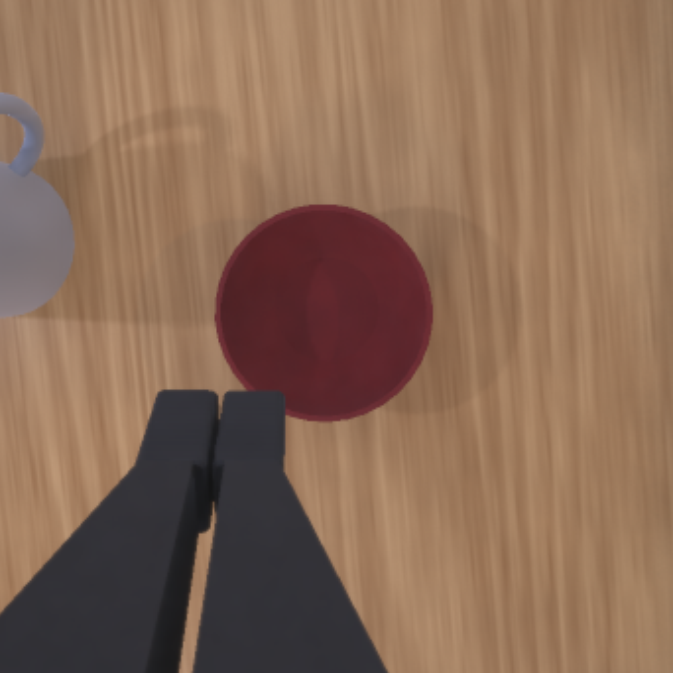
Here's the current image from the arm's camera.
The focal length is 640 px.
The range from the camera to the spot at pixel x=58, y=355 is 36.8 centimeters.
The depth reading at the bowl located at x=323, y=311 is 35.3 centimeters.
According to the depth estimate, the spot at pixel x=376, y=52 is 34.0 centimeters from the camera.
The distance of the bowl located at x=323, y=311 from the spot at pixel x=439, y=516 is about 13.0 centimeters.
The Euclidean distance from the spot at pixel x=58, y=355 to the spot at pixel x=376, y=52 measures 24.9 centimeters.
